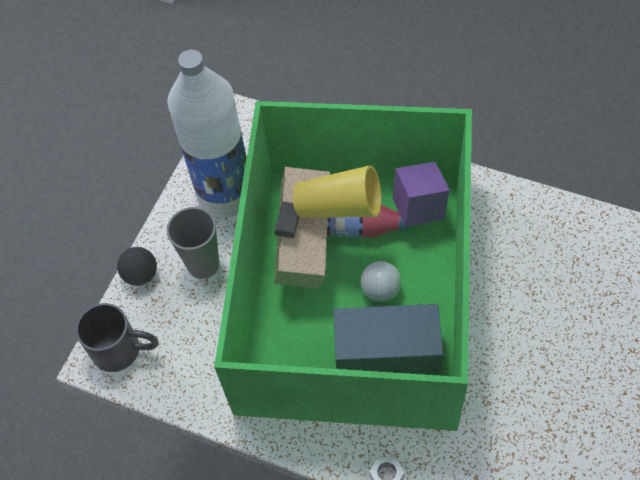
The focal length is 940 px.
Please tell me the depth of the ball near (380, 281) as seen from the camera. No need to be exact. Reply in plain English.

From where the picture was taken, the ball near (380, 281) is about 1.3 m away.

What distance separates the bottle near (208, 135) from the ball near (380, 281)? No need to be exact. Reply in plain English.

The bottle near (208, 135) and the ball near (380, 281) are 0.3 m apart.

Depth of the block near (287, 221) from the viewer? No need to be exact. Reply in plain English.

The depth at the block near (287, 221) is 1.3 m.

I need the actual distance from the block near (287, 221) to the cube near (420, 194), not the on-screen one. No need to be exact. Reply in plain English.

As the crow flies, the block near (287, 221) to the cube near (420, 194) is 0.2 m.

At what distance from the camera does point (375, 98) appear? No need to be exact. Reply in plain English.

The distance from the camera to point (375, 98) comes out to 2.3 m.

how far between point (241, 148) and point (445, 146)
No need to be exact. Reply in plain English.

The Euclidean distance from point (241, 148) to point (445, 146) measures 0.3 m.

